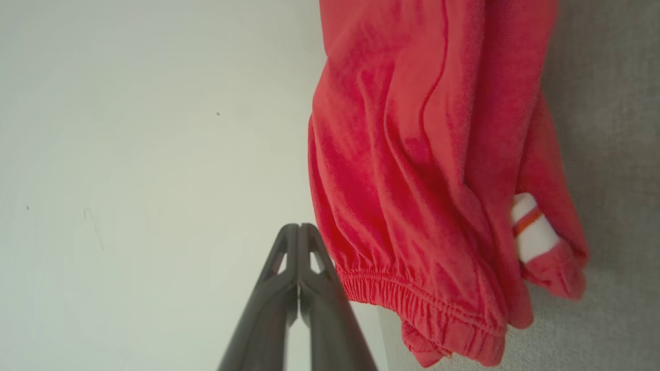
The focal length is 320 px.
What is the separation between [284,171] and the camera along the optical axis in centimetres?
59.2

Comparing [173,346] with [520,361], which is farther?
[173,346]

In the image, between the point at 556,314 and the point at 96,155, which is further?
the point at 96,155

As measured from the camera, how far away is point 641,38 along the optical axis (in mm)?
134

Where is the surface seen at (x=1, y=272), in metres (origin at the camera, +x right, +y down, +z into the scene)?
(-0.608, 0.161, 0.512)

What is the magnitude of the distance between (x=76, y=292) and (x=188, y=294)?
0.718 ft

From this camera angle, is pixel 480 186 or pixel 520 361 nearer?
pixel 480 186

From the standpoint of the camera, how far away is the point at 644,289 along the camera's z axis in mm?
150

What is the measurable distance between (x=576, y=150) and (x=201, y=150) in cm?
54.1

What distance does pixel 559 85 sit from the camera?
16.8cm

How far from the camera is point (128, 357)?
60.7cm

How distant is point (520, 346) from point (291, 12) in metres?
0.56

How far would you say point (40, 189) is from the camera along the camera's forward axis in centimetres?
53.2

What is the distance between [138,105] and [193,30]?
6.45 inches

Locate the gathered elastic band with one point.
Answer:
(419, 299)

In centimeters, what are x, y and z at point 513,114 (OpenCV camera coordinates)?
(8.0, -3.1, 14.2)

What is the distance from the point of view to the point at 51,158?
0.53 meters

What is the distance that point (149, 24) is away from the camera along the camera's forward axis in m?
0.52
